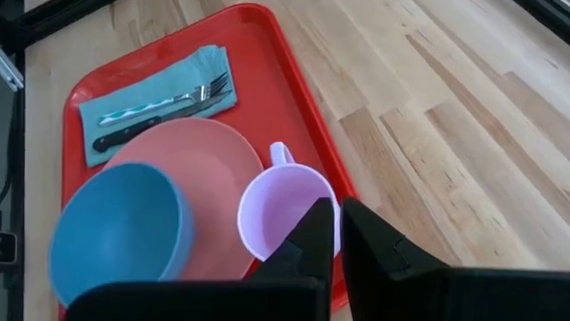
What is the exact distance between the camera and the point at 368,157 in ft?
1.209

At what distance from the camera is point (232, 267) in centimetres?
35.0

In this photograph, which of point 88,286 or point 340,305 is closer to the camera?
point 340,305

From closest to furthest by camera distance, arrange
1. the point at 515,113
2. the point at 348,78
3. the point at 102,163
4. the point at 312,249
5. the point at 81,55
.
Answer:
1. the point at 312,249
2. the point at 515,113
3. the point at 348,78
4. the point at 102,163
5. the point at 81,55

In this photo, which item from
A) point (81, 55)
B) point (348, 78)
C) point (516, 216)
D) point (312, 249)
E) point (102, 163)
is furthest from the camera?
point (81, 55)

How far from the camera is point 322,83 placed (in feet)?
1.404

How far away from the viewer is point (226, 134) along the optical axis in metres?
0.412

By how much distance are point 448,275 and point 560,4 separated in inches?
19.38

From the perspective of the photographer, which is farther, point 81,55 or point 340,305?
point 81,55

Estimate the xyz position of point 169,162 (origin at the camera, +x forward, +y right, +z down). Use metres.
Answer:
(0.435, -0.150, 0.003)

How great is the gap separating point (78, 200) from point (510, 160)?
45.8 cm

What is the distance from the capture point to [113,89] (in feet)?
1.722

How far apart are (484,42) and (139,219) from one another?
0.471m

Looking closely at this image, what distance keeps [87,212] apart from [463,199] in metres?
0.402

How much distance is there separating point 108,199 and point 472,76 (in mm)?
447

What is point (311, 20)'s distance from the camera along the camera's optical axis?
0.479 meters

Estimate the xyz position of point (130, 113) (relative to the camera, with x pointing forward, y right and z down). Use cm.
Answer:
(48.6, -22.4, -6.9)

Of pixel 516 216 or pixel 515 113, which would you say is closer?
pixel 516 216

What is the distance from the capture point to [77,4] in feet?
2.093

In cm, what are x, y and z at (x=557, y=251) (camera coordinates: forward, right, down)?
(28.2, 24.8, 8.3)

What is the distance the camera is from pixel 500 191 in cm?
31.5

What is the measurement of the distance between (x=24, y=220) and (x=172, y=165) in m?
0.230

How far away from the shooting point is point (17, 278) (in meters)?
0.430
